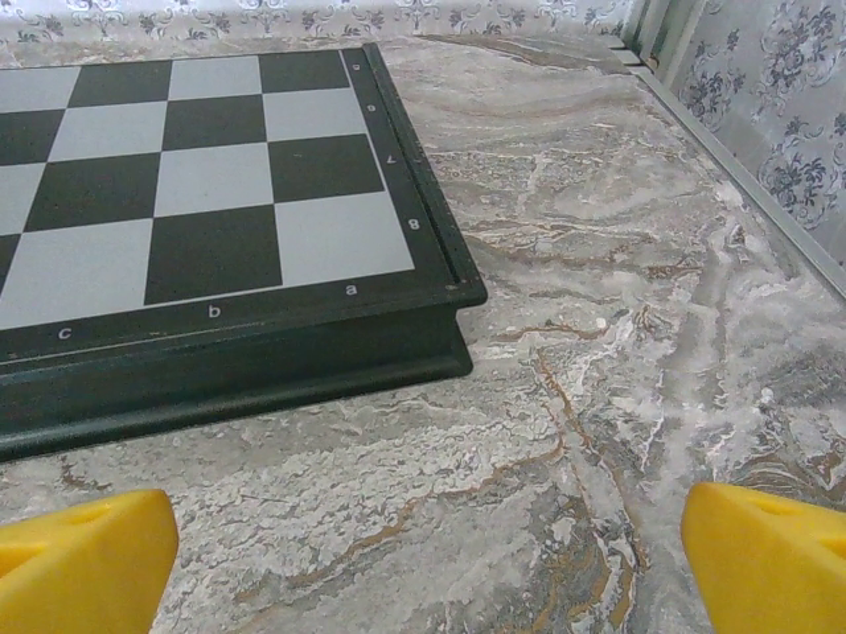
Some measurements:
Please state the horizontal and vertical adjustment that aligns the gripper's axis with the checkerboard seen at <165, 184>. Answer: Left by 0.093 m, up by 0.037 m.
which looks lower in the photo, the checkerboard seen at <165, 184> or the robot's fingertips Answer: The robot's fingertips.
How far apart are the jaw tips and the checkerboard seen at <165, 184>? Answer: 0.154 m.
